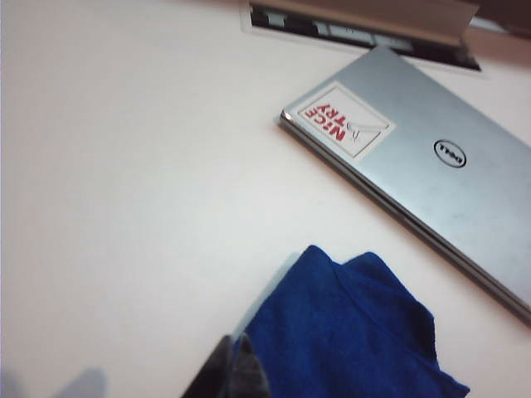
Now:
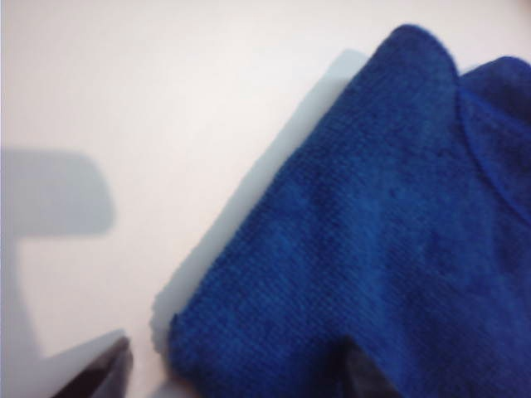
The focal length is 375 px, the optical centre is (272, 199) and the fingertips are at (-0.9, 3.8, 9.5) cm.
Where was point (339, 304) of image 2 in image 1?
[287, 359]
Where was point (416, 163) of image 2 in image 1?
[321, 300]
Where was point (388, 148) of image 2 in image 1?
[304, 294]
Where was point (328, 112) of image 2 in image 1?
[280, 280]
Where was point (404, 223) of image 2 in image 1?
[317, 327]
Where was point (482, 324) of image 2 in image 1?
[358, 375]
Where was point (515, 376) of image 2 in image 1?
out of view
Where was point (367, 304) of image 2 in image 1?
[300, 363]
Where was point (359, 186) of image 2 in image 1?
[293, 309]
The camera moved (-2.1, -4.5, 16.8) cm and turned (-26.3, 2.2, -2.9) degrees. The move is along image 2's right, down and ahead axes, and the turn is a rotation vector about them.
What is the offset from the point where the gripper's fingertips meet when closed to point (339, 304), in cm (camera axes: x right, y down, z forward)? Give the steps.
Same point in image 1: (287, 359)
Lens distortion: small
Without the rotation = (287, 359) rotated by (26.3, -2.2, 2.9) degrees = (268, 178)
Parallax in y = 178 - 304 = -126 px
Pixels from centre = 178 - 199 = -21 px
Depth = (focal length · move down - pixels from centre · move ahead) / parallax = (375 · (-4.5) - (-21) · 16.8) / (-126) = (-1687.5 - (-352.8)) / (-126) = -1334.7 / (-126) = 10.6 cm
Right of the camera = (x - centre x) · depth / focal length = (339 - 272) · 10.6 / 375 = 1.9 cm
Down from the camera = (y - centre y) · depth / focal length = (304 - 199) · 10.6 / 375 = 3.0 cm
Offset = (right, down, depth) - fingertips = (1.9, 3.0, 10.6) - (-0.9, 3.8, 9.5) = (2.8, -0.8, 1.1) cm
Would closing now pinch that exact spot? maybe
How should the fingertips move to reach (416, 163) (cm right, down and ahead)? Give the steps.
Same point in image 1: (321, 300)
Lens distortion: small
Without the rotation = (321, 300) rotated by (26.3, -2.2, 2.9) degrees = (305, 127)
Parallax in x = 305 - 416 = -111 px
Pixels from centre = 305 - 272 = 33 px
Depth = (focal length · move right - pixels from centre · move ahead) / parallax = (375 · (-2.1) - 33 · 16.8) / (-111) = (-787.5 - 554.4) / (-111) = -1341.9 / (-111) = 12.1 cm
Right of the camera = (x - centre x) · depth / focal length = (416 - 272) · 12.1 / 375 = 4.6 cm
Down from the camera = (y - centre y) · depth / focal length = (163 - 199) · 12.1 / 375 = -1.2 cm
Offset = (right, down, depth) - fingertips = (4.6, -1.2, 12.1) - (-0.9, 3.8, 9.5) = (5.5, -5.0, 2.6) cm
Would closing now pinch that exact spot? no
